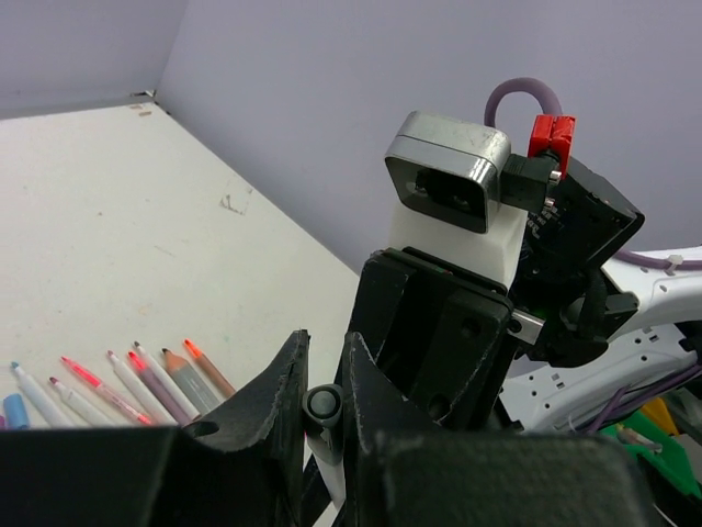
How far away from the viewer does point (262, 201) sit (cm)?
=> Estimated at 78.0 centimeters.
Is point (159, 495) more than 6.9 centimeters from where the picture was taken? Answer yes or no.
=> no
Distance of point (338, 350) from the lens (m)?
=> The depth is 0.631 meters.
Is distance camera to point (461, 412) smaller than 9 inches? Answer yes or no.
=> yes
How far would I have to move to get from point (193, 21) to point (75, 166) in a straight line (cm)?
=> I'd say 36.7 centimeters.
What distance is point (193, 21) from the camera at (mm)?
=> About 763 millimeters from the camera.
